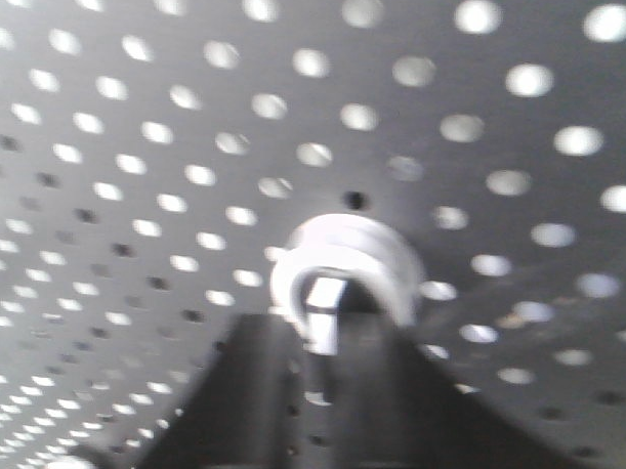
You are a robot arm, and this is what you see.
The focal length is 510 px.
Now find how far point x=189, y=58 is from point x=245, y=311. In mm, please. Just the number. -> 83
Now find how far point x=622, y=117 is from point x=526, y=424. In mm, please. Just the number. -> 88
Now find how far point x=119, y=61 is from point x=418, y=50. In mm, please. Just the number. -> 76
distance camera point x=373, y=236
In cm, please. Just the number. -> 12.5
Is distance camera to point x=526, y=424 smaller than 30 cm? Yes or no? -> Yes
